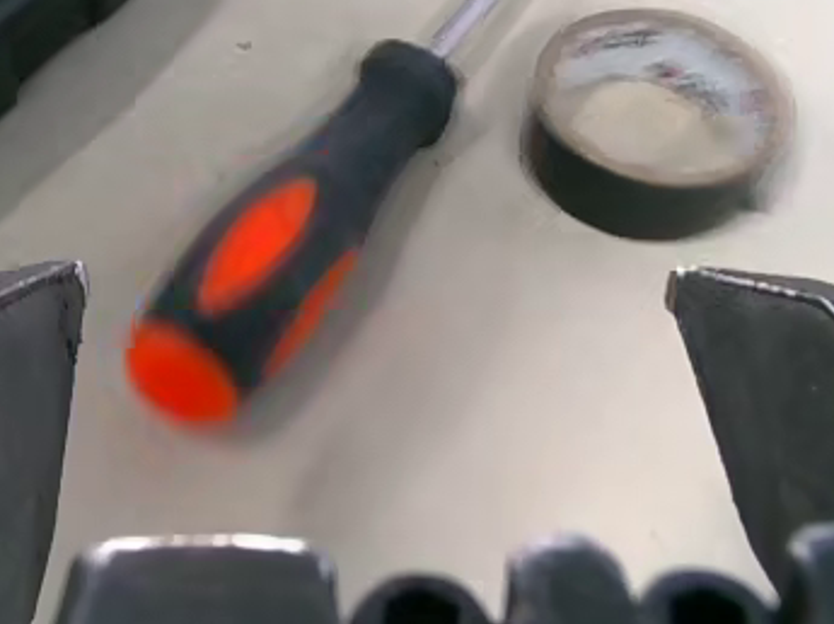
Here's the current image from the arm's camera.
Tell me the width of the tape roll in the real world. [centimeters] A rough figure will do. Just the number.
5
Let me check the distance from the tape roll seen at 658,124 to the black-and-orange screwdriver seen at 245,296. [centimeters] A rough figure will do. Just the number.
10
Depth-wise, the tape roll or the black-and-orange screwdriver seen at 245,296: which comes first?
black-and-orange screwdriver
